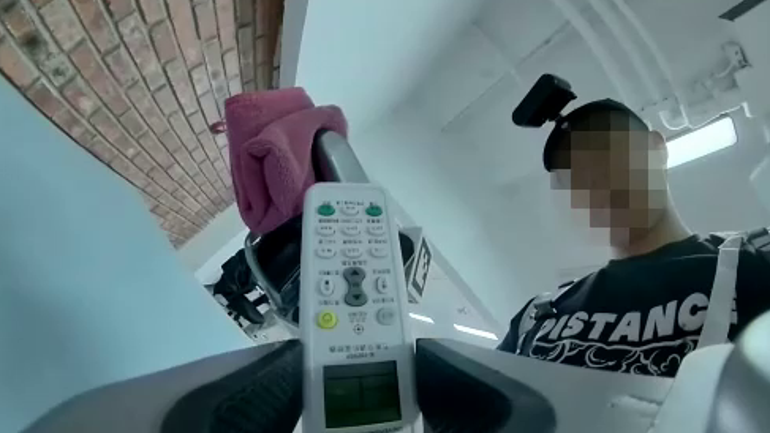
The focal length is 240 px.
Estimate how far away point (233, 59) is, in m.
0.601
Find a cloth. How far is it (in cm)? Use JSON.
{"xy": [271, 150], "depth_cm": 11.4}
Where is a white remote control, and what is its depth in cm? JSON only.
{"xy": [353, 316], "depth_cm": 10.2}
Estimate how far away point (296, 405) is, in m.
0.091
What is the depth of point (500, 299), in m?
2.304
